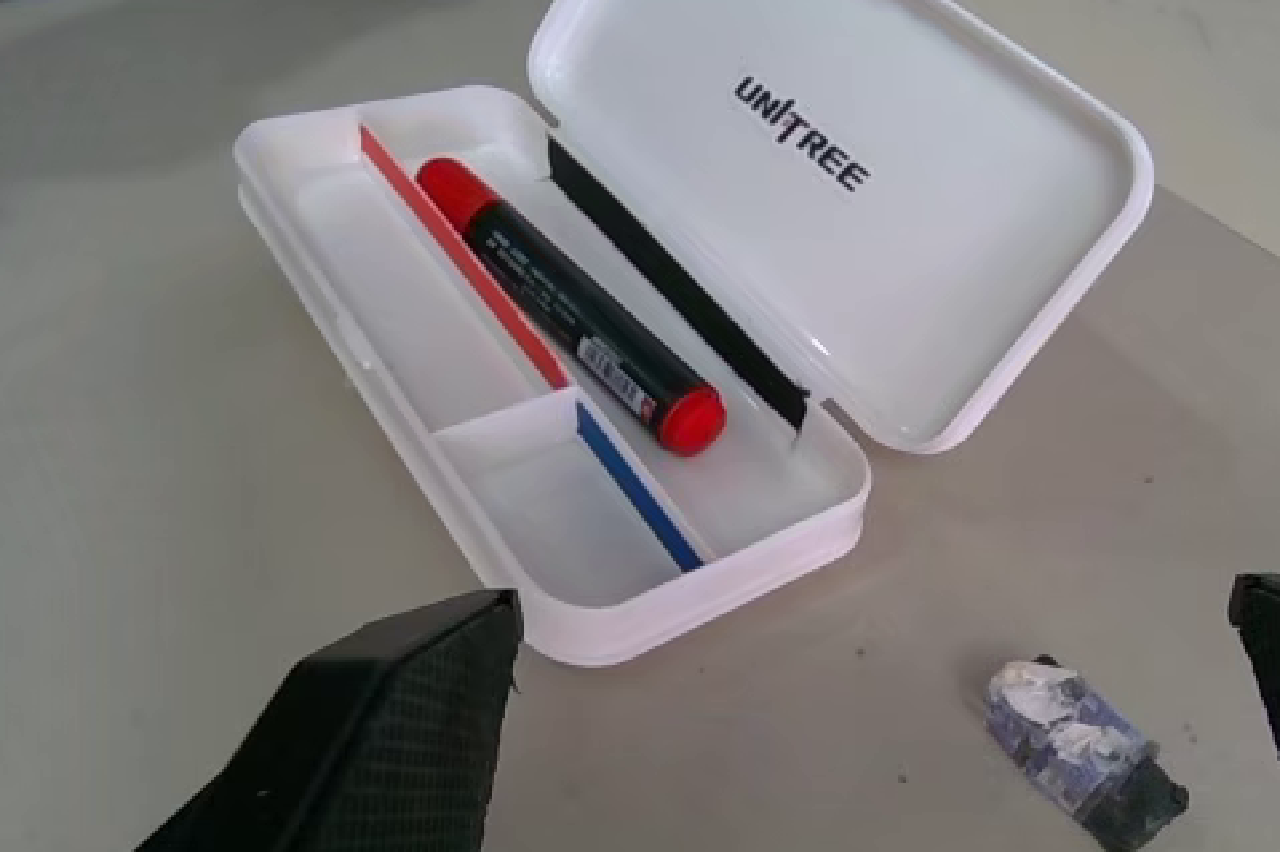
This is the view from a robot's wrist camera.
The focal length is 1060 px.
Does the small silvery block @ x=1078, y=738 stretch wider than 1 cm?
yes

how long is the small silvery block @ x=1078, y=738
4.2 cm

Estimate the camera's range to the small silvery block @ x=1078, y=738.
20.4 cm

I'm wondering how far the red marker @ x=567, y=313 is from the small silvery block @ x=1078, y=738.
16.0 cm

